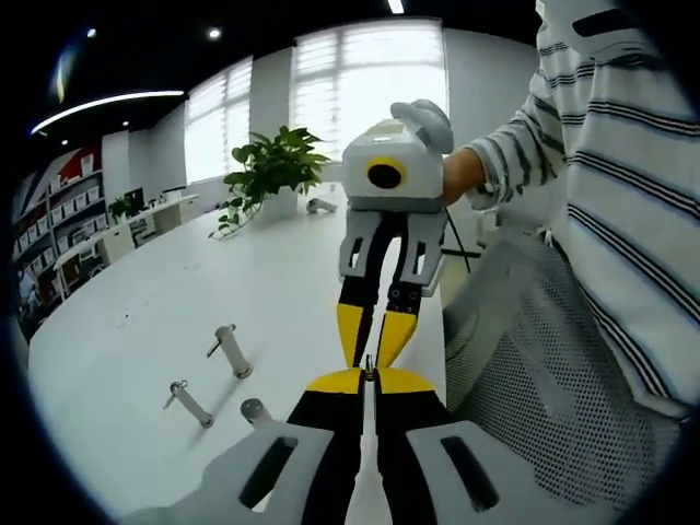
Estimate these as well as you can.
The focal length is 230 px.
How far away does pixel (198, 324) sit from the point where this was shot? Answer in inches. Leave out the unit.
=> 11.7
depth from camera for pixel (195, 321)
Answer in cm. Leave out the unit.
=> 30.4
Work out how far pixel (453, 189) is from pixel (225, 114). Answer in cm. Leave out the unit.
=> 375.2
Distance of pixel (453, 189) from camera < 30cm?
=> Yes.
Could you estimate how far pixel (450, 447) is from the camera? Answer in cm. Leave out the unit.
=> 5.0
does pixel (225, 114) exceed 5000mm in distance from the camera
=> No.
